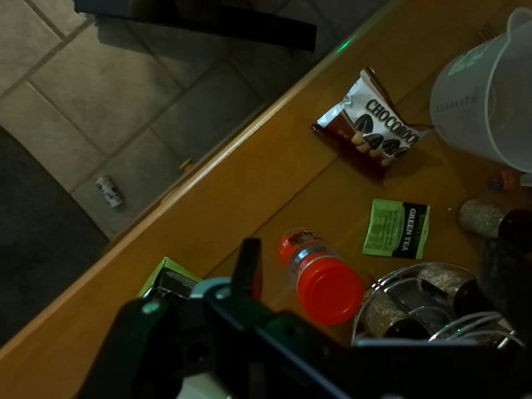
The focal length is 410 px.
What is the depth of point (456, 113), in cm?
39.3
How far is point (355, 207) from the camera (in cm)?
46.2
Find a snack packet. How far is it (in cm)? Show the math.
Location: (363, 128)
Endpoints: (342, 100), (400, 157)
Size in the image = sqrt((400 - 342)^2 + (157 - 100)^2) = 81 px
Actual size ≈ 8.6 cm
Depth = focal length * actual size / size in the image = 410 * 8.6 / 81 = 43.5 cm
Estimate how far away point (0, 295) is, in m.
1.276
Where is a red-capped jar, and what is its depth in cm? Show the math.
Location: (326, 280)
Endpoints: (298, 296), (338, 256)
Size in the image = sqrt((338 - 298)^2 + (296 - 256)^2) = 57 px
Actual size ≈ 5.0 cm
Depth = focal length * actual size / size in the image = 410 * 5.0 / 57 = 36.0 cm
